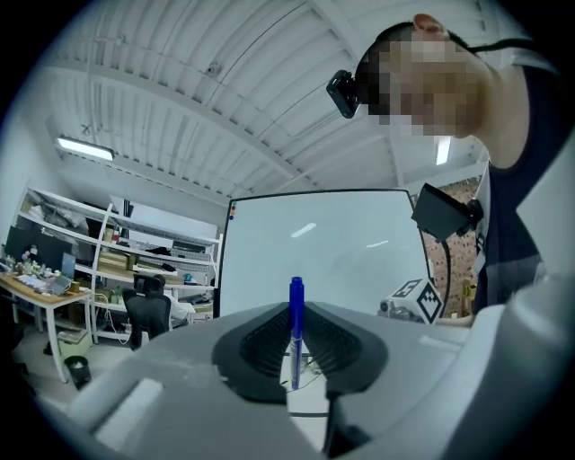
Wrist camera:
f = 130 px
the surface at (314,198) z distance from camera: 0.76 metres
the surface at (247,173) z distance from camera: 2.08 metres
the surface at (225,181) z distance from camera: 2.23 metres
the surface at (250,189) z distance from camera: 2.47 metres
